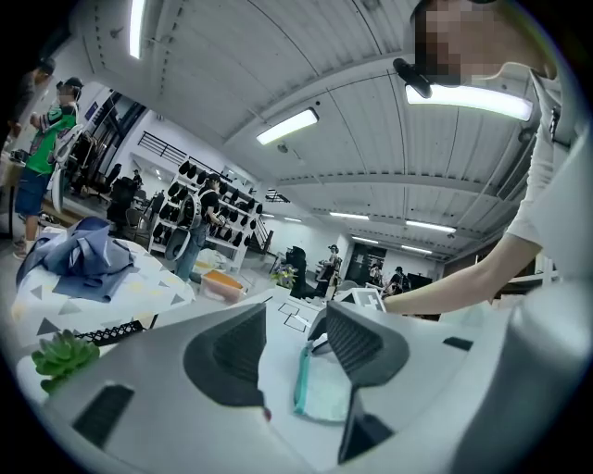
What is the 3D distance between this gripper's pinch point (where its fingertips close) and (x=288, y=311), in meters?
0.425

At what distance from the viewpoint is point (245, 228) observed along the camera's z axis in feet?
10.555

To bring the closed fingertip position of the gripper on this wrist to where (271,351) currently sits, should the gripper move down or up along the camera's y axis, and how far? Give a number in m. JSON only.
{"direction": "down", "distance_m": 0.194}

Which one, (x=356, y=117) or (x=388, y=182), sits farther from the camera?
(x=388, y=182)

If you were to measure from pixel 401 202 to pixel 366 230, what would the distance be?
2032 millimetres

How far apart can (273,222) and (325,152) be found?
3.812 meters

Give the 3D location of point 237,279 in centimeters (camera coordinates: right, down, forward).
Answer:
(-127.3, 92.1, 281.7)

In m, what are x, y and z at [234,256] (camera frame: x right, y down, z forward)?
(-1.550, 0.513, 3.320)

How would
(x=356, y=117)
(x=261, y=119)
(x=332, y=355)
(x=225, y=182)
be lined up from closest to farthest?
(x=332, y=355) → (x=356, y=117) → (x=261, y=119) → (x=225, y=182)

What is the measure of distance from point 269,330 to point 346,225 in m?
4.940

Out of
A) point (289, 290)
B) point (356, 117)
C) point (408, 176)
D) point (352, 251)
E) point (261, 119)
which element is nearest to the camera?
point (289, 290)

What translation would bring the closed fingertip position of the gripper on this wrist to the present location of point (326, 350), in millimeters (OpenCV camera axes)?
(62, 216, 164)

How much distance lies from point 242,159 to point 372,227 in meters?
4.570

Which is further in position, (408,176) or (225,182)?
(225,182)

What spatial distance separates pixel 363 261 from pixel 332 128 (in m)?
4.425

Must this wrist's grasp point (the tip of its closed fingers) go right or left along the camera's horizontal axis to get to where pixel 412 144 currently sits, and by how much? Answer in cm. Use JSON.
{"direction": "right", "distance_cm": 164.2}

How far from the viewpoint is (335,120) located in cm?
164.2

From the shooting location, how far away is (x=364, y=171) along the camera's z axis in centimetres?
247.8

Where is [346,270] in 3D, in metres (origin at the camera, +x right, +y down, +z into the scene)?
(1.881, 1.318, 5.119)

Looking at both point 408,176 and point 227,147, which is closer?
point 408,176

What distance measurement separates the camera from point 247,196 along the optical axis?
10.203 feet

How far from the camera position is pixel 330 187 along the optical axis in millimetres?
3533

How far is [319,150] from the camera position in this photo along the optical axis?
238.9 cm

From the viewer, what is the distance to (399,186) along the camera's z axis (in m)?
2.182

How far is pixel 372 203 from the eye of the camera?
348.6 centimetres

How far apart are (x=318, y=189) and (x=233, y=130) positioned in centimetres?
258.7

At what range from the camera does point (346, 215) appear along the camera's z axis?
4050mm
